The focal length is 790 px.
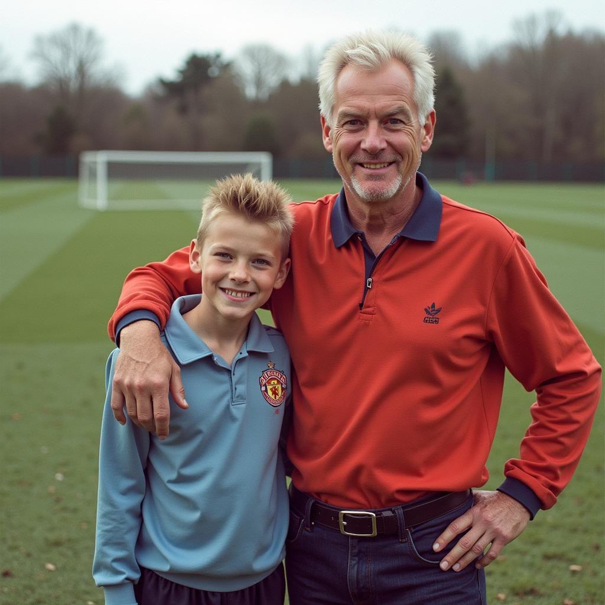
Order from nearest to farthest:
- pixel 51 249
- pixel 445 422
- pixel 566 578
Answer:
pixel 445 422 < pixel 566 578 < pixel 51 249

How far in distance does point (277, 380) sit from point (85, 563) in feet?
7.90

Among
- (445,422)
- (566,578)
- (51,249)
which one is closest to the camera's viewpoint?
(445,422)

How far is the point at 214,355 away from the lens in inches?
93.0

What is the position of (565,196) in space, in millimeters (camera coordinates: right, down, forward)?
(13173, -5308, 39656)

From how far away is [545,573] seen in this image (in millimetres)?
4207

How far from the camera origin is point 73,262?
1429 cm

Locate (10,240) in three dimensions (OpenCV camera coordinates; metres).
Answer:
(-6.38, -1.35, 17.30)

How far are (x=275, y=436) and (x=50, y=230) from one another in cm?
1859

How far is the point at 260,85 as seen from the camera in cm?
7450

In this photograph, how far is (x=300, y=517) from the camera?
2.48 meters

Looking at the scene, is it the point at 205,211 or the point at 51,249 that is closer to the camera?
the point at 205,211

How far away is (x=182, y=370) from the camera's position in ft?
7.75

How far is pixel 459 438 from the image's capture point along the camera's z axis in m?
2.37

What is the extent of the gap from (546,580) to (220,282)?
9.06ft

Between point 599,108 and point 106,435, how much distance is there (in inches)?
2798

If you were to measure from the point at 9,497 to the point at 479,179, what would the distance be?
2439 inches

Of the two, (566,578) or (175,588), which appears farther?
(566,578)

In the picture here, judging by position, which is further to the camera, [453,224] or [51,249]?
[51,249]

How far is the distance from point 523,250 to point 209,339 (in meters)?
0.99

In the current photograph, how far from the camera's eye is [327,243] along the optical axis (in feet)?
8.24

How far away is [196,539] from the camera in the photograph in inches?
92.1

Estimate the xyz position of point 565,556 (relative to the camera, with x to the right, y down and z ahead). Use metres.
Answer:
(1.45, 1.40, 4.37)
